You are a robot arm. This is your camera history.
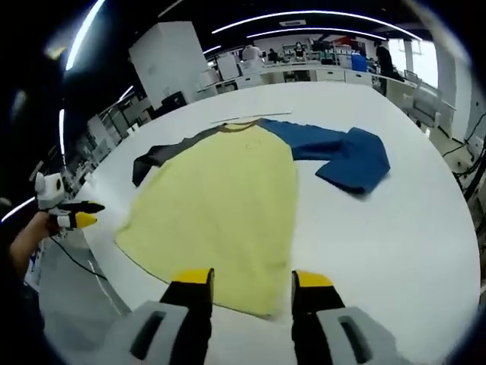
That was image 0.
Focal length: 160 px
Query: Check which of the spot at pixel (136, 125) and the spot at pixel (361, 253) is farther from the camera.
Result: the spot at pixel (136, 125)
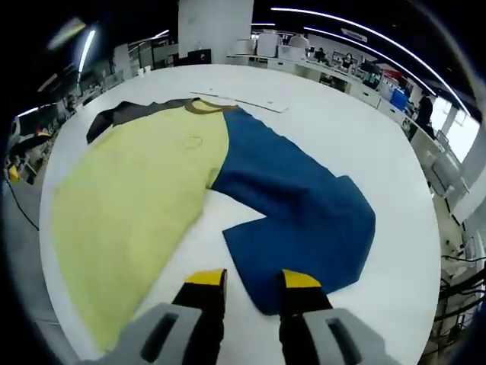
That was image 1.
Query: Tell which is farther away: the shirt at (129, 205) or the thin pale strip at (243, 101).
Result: the thin pale strip
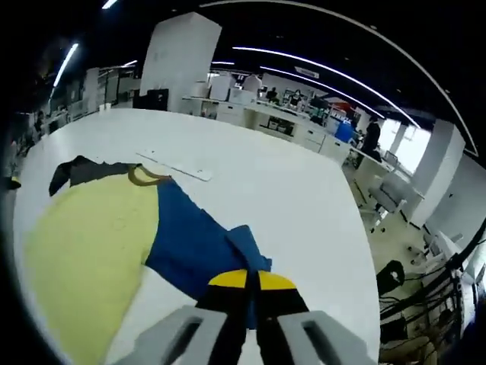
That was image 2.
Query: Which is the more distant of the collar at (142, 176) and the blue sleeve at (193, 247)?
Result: the collar
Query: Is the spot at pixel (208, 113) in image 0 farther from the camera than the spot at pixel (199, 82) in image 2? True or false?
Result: false
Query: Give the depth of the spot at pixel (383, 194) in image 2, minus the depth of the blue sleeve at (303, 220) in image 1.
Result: 146.7 centimeters
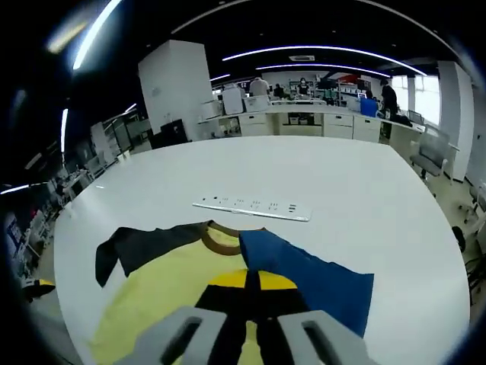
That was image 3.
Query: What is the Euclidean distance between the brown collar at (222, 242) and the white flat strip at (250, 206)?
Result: approx. 11.8 centimeters
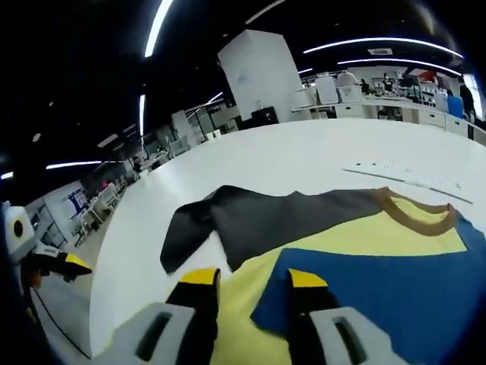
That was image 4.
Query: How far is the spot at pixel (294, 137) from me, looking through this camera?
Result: approx. 58.8 centimeters
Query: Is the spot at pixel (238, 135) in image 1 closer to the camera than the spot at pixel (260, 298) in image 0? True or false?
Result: false
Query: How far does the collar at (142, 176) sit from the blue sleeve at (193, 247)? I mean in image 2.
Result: approx. 23.9 centimeters
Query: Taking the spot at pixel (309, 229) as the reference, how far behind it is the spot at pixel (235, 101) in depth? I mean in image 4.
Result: approx. 265.7 centimeters
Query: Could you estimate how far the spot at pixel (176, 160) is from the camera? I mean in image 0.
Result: approx. 40.9 centimeters
